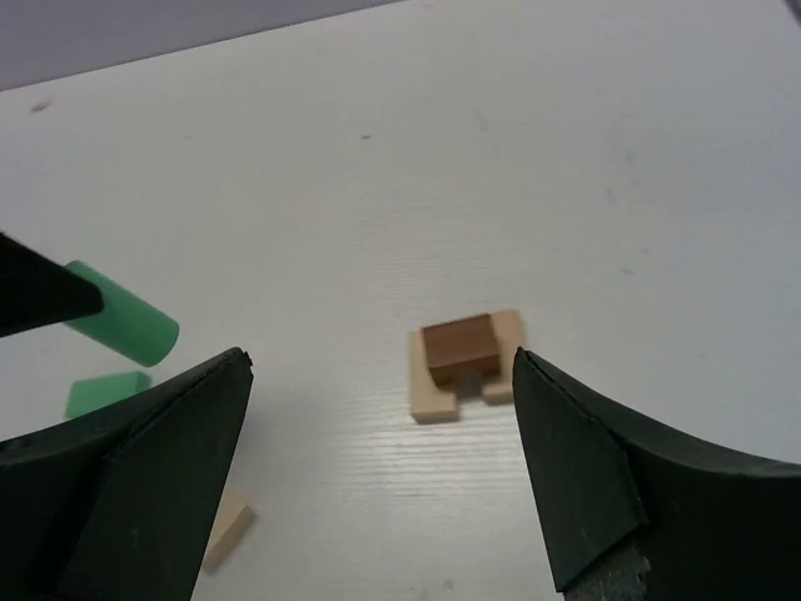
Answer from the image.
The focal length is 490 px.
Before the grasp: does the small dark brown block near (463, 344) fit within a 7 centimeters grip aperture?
yes
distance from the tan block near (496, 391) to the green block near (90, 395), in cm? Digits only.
30.4
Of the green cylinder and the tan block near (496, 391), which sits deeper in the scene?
tan block
